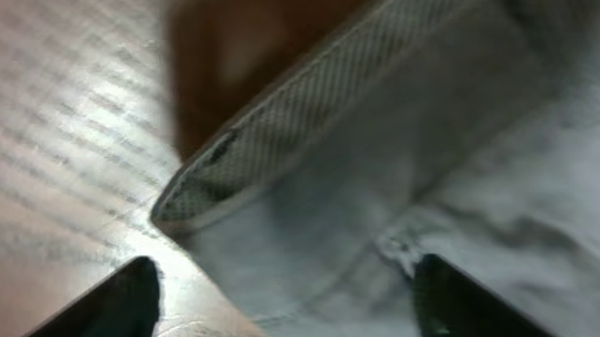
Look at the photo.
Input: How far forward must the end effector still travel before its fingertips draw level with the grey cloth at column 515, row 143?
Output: 32 millimeters.
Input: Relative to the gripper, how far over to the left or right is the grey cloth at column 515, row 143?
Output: Right: 64 millimeters.
